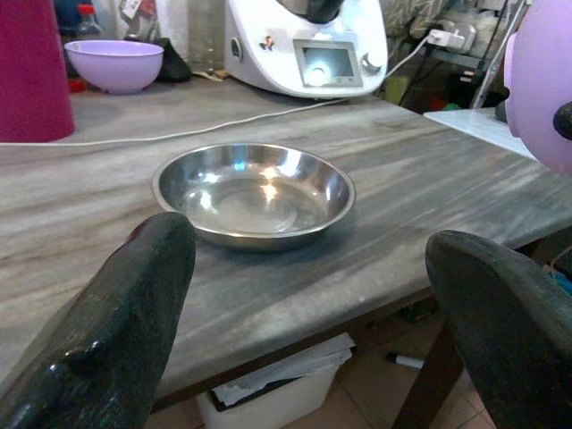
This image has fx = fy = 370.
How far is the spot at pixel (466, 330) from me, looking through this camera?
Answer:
Maybe 8.4 cm.
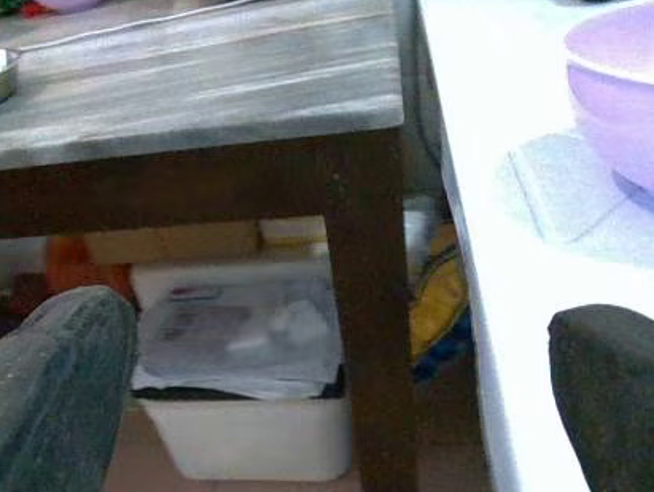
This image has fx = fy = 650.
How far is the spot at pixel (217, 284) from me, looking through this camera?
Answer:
Maybe 106.6 cm.
